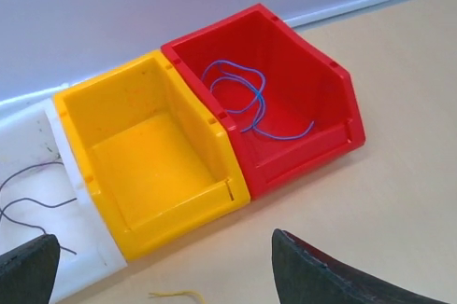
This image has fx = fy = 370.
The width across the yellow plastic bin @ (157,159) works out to 12.0 cm.
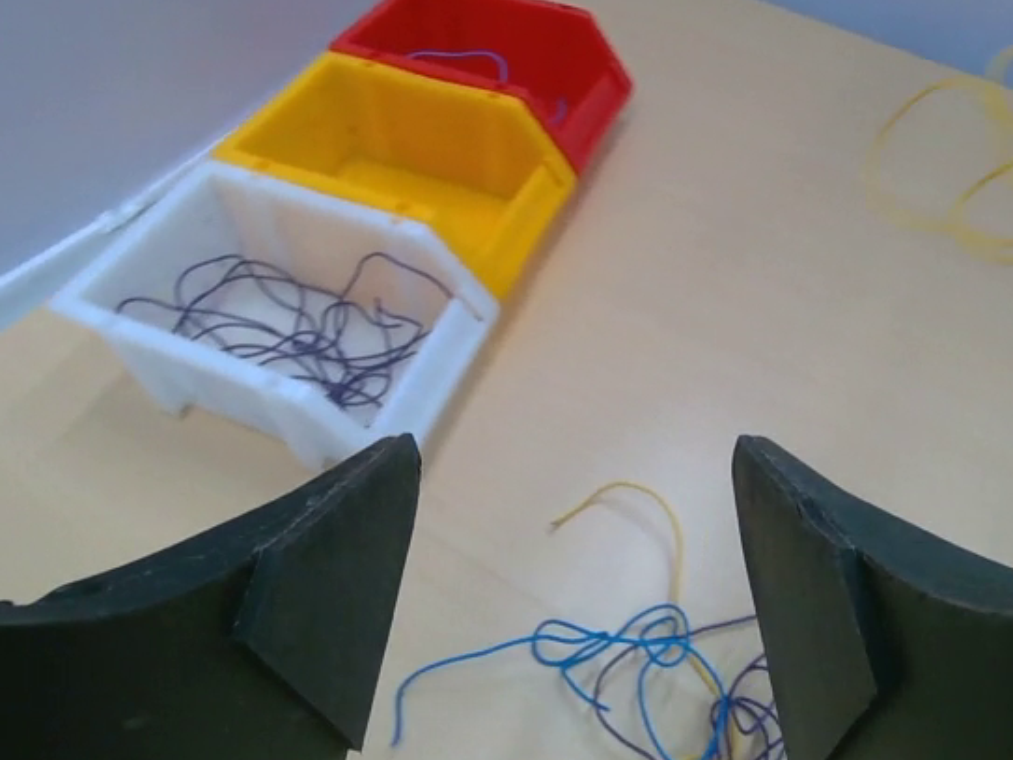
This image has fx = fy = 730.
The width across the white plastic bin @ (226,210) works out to 12.6 cm.
